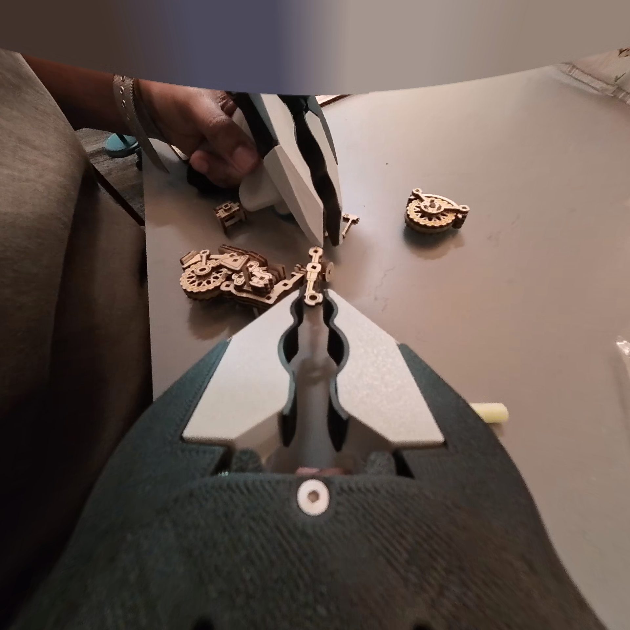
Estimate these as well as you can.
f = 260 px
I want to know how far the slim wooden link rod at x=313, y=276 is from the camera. 6.2 inches
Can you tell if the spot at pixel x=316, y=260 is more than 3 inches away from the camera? yes
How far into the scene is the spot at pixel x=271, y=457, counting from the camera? 5.8 inches
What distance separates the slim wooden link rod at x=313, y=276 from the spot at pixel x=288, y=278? 1.7 inches
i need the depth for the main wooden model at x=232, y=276 6.8 inches
